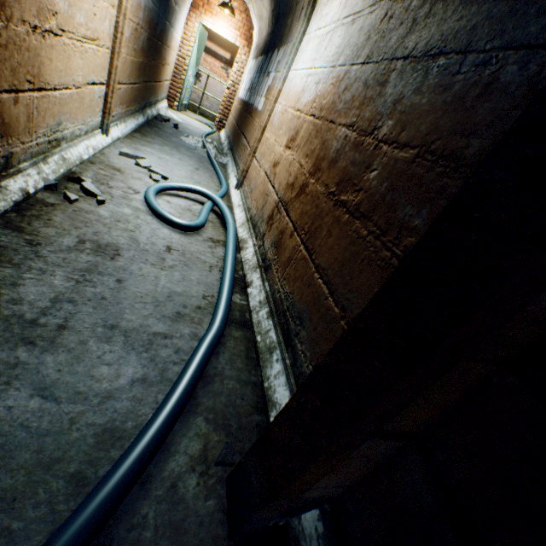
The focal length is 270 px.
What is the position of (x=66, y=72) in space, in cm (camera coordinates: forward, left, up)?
(200, 151, 147)

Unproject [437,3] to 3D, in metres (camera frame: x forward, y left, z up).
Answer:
(1.15, -0.69, 1.13)

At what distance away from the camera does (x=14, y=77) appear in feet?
4.86

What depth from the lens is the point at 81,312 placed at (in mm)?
1315

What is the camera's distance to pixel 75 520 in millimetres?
716

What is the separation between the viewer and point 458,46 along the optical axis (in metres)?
0.99

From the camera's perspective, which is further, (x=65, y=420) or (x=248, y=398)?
(x=248, y=398)

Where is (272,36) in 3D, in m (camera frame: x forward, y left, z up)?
(4.72, 0.01, 4.09)

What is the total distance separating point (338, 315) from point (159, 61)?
6285 millimetres

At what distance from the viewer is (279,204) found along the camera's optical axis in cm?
221

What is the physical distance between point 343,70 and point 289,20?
286cm

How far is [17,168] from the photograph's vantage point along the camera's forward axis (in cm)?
174

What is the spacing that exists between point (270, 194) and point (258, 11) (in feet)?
20.2

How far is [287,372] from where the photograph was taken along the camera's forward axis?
139 centimetres

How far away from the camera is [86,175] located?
2.43m

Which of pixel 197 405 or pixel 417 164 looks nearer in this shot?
pixel 417 164

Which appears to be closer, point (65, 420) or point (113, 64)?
point (65, 420)

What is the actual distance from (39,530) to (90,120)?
3.17 meters

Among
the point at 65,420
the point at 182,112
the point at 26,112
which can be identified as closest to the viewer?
the point at 65,420

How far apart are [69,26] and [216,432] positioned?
8.89ft

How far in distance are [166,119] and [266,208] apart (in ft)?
15.9

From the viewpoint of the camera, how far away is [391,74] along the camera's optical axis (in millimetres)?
1310

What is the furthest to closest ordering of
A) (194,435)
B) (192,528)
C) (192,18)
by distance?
(192,18), (194,435), (192,528)
